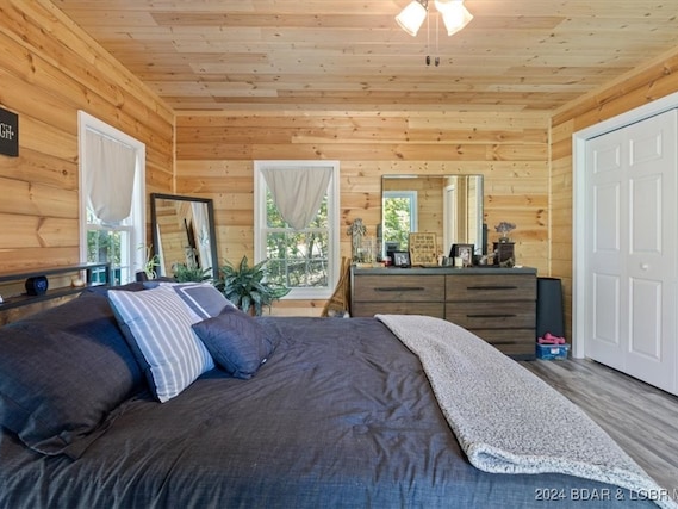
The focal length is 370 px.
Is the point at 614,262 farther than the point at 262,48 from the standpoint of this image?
Yes

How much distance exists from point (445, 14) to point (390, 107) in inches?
74.0

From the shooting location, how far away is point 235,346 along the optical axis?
4.59 feet

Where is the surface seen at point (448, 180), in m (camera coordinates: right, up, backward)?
(1.14, 0.78, -3.96)

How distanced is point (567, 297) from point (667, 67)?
2038 millimetres

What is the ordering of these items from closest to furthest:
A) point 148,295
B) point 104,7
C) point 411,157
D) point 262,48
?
point 148,295 → point 104,7 → point 262,48 → point 411,157

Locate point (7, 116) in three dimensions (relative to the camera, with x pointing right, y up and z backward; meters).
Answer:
(-1.56, 0.65, -1.68)

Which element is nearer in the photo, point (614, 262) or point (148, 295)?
point (148, 295)

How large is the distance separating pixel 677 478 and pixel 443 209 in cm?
268

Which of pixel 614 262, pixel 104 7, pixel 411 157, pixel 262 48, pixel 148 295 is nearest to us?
pixel 148 295

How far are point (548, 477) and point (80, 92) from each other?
9.55 feet

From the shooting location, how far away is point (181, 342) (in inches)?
50.5

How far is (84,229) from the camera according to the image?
7.40 feet

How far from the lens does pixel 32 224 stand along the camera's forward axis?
1863 mm

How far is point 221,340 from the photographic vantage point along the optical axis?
138cm

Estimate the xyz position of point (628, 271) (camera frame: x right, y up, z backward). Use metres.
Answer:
(2.36, -0.14, -3.14)

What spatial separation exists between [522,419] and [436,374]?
0.36m

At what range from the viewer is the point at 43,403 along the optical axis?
0.90 m

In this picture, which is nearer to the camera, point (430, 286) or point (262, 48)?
point (262, 48)

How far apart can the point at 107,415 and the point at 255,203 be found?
301 cm

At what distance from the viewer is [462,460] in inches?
34.5

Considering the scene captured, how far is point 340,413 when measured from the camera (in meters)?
1.09

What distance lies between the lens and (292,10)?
7.14ft
